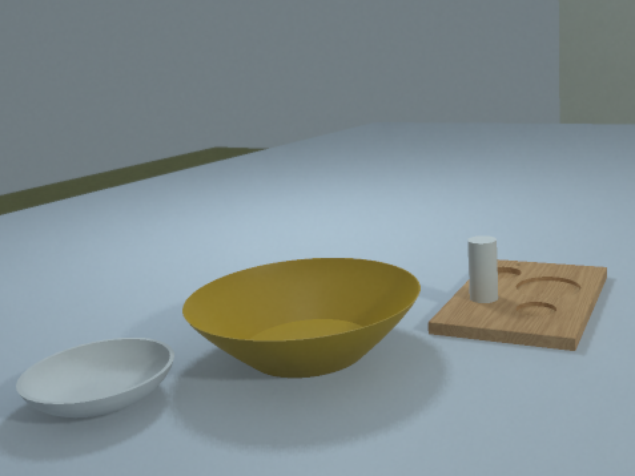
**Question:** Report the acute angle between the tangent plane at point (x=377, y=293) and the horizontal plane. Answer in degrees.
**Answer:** Approx. 47 deg.

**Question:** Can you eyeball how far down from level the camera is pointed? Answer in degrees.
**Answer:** Approx. 15 deg.

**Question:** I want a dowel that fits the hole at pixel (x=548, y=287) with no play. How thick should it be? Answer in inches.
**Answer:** Approx. 2.2 inches.

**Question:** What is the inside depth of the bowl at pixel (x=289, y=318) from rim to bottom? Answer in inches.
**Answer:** Approx. 1.6 inches.

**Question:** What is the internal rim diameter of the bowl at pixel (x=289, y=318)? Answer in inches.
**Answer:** Approx. 6.8 inches.

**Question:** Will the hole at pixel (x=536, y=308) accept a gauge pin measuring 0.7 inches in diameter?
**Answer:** Yes.

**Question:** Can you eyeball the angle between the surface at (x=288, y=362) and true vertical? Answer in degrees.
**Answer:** Approx. 44 deg.

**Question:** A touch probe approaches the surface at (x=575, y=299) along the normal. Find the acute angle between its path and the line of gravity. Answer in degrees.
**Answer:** Approx. 7 deg.

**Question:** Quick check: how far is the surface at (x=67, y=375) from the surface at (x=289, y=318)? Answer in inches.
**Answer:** Approx. 6.8 inches.

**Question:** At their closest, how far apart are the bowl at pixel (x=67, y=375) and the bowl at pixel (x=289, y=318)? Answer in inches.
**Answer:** Approx. 0.8 inches.

